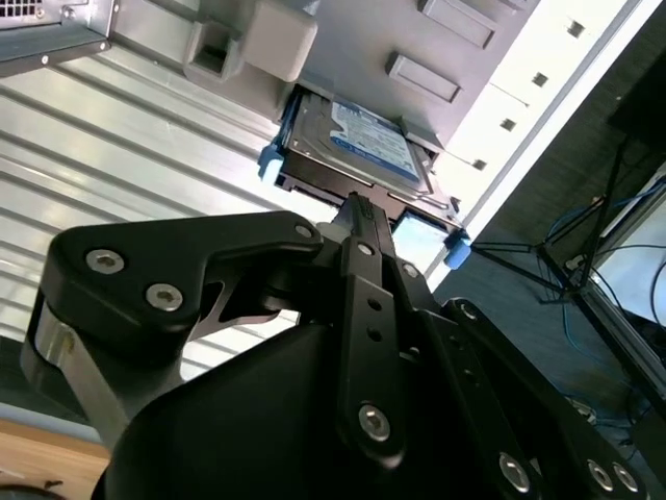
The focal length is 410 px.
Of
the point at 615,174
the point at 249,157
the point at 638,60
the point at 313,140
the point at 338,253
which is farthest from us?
the point at 615,174

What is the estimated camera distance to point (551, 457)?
0.083 metres

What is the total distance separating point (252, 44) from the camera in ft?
0.590

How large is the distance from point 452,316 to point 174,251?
0.245ft

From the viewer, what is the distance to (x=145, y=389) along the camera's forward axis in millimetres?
70

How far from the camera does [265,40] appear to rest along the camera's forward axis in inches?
7.02

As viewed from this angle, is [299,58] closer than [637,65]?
Yes

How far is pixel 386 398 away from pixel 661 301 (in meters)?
1.630

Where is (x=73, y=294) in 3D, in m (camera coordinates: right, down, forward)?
(-0.044, 0.008, 0.070)

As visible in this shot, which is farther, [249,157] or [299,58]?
[249,157]

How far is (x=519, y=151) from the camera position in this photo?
35.5 centimetres

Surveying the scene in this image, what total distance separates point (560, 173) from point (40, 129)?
126.0 centimetres

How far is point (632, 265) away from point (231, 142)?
1330 millimetres

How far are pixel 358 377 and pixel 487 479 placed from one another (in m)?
0.025

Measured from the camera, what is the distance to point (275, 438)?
0.062 m

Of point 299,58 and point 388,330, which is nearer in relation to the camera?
point 388,330

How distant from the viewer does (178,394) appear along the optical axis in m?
0.063

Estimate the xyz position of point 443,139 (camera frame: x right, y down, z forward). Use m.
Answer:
(0.093, -0.090, 0.341)

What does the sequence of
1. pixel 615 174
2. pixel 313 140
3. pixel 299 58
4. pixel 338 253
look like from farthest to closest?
pixel 615 174
pixel 313 140
pixel 299 58
pixel 338 253

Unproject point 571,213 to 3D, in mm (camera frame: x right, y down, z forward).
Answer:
(748, -108, 1274)

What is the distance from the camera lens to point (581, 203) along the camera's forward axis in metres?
1.256

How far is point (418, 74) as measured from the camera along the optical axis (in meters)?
0.306

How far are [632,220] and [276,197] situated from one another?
1216 mm
